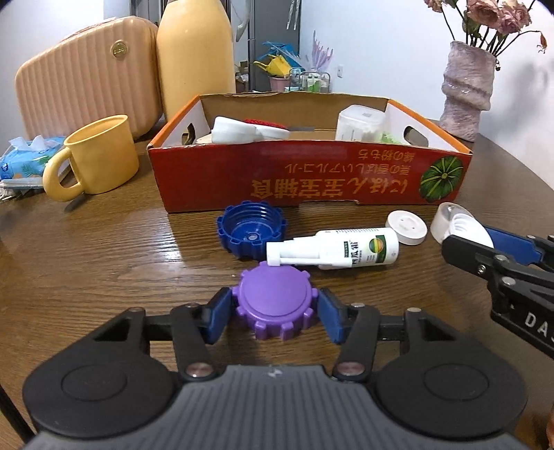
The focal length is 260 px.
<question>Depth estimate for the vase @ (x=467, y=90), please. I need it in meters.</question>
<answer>0.399</answer>
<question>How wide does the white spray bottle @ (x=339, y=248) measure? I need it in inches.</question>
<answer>1.1</answer>
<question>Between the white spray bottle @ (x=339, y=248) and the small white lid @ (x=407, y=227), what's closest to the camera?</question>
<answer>white spray bottle</answer>
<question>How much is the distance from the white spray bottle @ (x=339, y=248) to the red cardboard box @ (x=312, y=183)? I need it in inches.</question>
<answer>3.1</answer>
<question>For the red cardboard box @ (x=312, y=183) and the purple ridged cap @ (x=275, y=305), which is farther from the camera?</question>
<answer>red cardboard box</answer>
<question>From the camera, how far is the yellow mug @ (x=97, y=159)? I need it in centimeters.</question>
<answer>24.8</answer>
